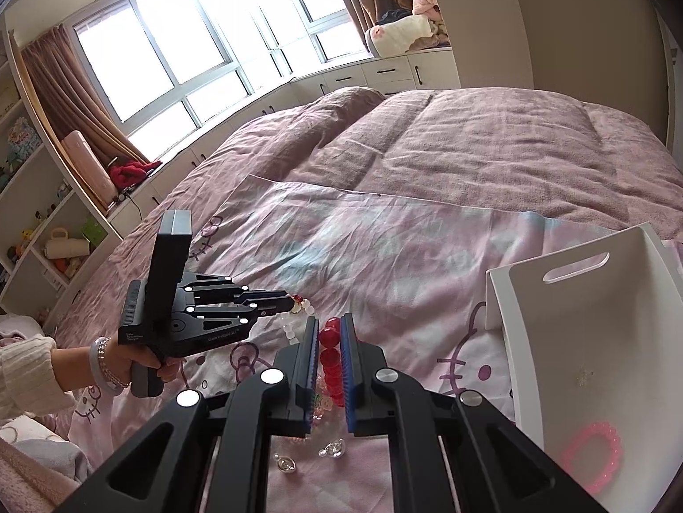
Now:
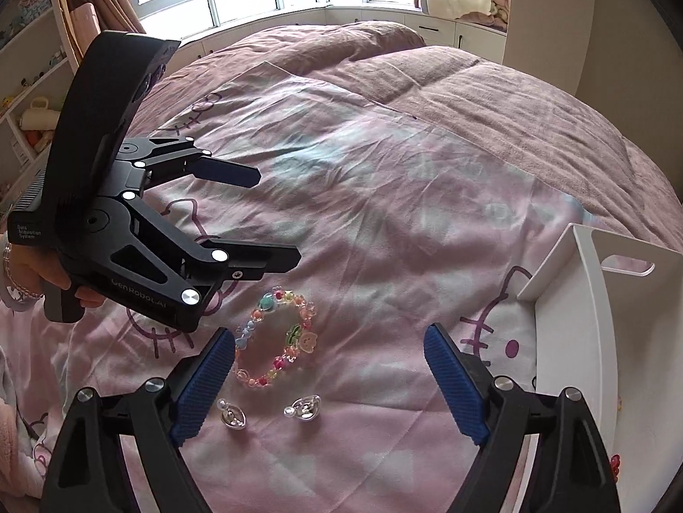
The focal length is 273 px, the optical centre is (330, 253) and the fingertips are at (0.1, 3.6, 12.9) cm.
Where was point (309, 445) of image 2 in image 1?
[342, 474]
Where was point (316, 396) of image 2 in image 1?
[340, 439]
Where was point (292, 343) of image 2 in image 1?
[317, 406]
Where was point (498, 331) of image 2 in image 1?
[470, 361]
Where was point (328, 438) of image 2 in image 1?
[355, 467]
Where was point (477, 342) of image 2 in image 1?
[453, 375]
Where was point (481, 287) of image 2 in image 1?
[450, 331]
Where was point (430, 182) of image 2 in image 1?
[397, 255]
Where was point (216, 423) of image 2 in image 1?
[275, 471]
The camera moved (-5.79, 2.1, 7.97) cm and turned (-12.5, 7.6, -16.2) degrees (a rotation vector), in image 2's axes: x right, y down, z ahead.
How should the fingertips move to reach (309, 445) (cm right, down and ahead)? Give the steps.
Match in image 1: (342, 474)
Lens distortion: too large to triangulate
Depth by eye ≈ 16.4 cm
Right of the camera ≈ -1.5 cm
Down from the camera ≈ 14.1 cm
From the fingertips = (right, down, depth) - fingertips = (-1.5, 14.1, 16.4) - (0.1, 3.6, 12.9) = (-1.6, 10.5, 3.5) cm
Between the fingers? no
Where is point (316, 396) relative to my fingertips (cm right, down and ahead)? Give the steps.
Match in image 1: (340, 439)
Lens distortion: too large to triangulate
Depth by eye ≈ 18.3 cm
Right of the camera ≈ -1.0 cm
Down from the camera ≈ 10.6 cm
From the fingertips = (right, down, depth) - fingertips = (-1.0, 10.6, 18.3) - (0.1, 3.6, 12.9) = (-1.1, 7.0, 5.4) cm
Between the fingers? no
